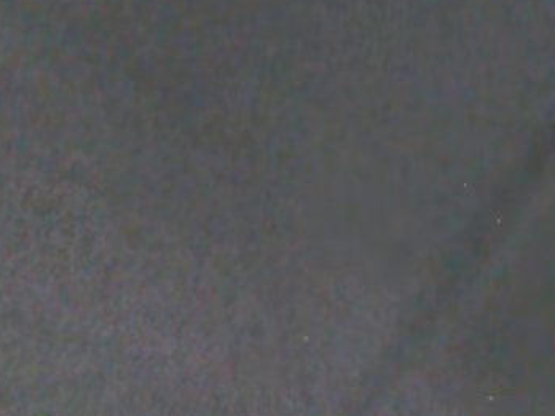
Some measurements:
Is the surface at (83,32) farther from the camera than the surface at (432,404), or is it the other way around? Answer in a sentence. That's the surface at (432,404).
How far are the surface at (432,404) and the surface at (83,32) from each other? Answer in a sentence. My estimate is 16.6 centimeters.
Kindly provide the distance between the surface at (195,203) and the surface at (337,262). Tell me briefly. Estimated: 4.9 centimeters.
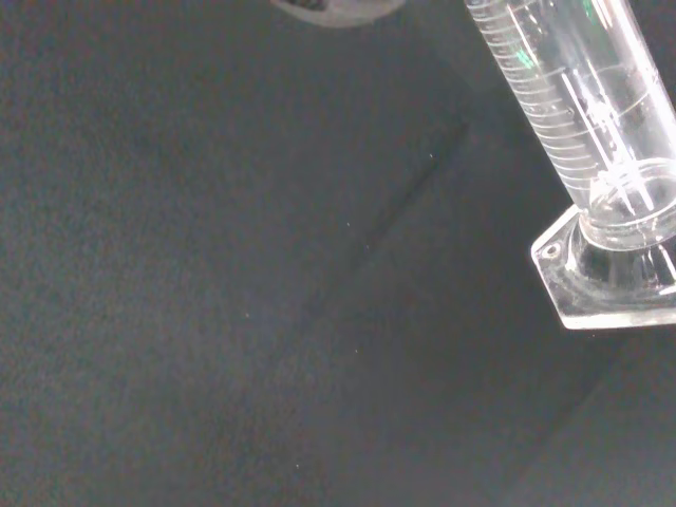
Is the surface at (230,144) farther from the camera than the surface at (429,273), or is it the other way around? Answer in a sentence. That's the surface at (429,273).
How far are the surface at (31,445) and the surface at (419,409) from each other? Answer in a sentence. My estimate is 21.7 centimeters.
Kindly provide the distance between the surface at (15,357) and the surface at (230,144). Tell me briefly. Estimated: 13.3 centimeters.
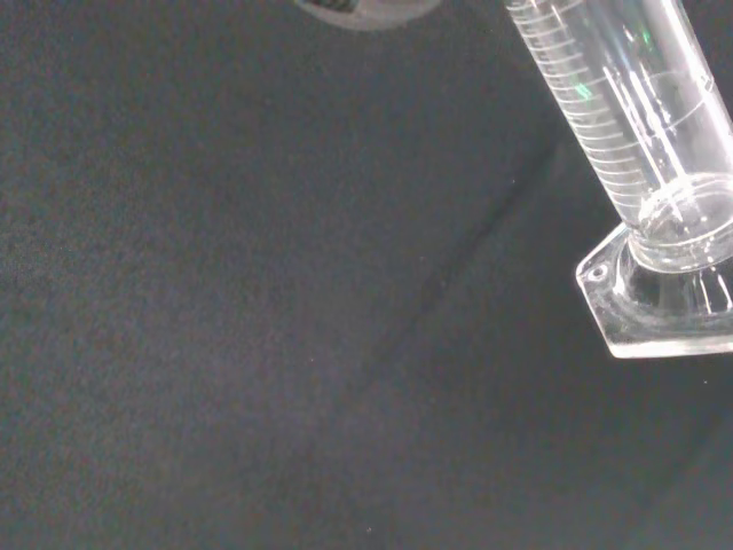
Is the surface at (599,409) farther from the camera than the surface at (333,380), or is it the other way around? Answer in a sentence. That's the surface at (599,409).
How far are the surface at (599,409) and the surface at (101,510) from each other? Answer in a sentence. My estimate is 26.5 centimeters.
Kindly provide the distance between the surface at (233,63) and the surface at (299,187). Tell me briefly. Estimated: 5.5 centimeters.
